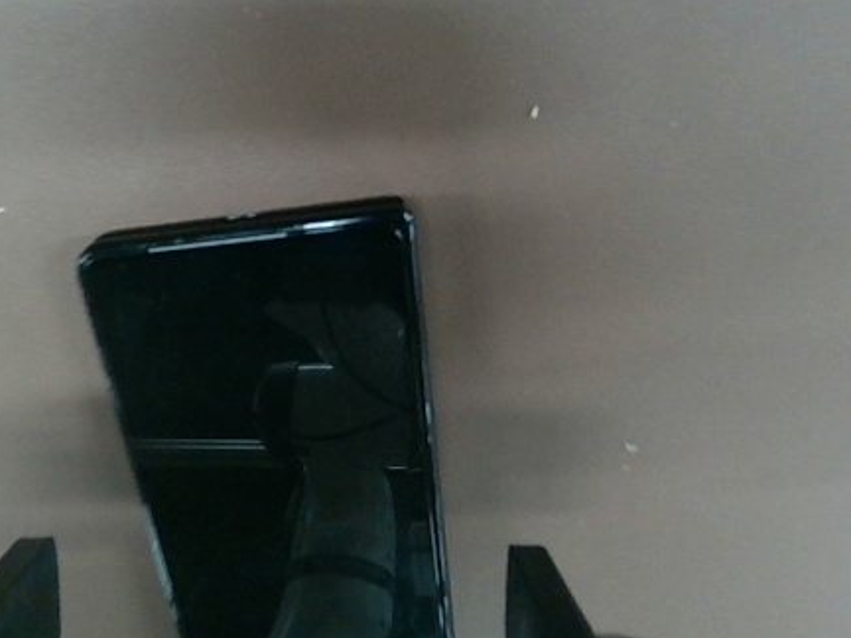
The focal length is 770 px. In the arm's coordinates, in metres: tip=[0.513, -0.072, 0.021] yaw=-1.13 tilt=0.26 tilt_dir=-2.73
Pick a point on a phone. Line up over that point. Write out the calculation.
Phone: pixel (276, 479)
Going straight down, the gripper lands at: (294, 505)
Error right in the image ≈ -0.003 m
Error up in the image ≈ 0.007 m
Image right, in the arm's axes = (cos(yaw), sin(yaw)) = (cos(-1.13), sin(-1.13)) = (0.427, -0.904)
Image up, in the arm's axes = (-sin(yaw), cos(yaw)) = (0.904, 0.427)
Move = error right × image right + error up × image up = -0.003 × (0.427, -0.904) + 0.007 × (0.904, 0.427) = (0.005, 0.006) m
Goal = tip + move = (0.513, -0.072) + (0.005, 0.006) = (0.518, -0.066) m
Distance to move = √(0.005² + 0.006²) = 0.008 m
Lined up to begin with (within 0.02 m)? 0.008 < 0.02, so yes
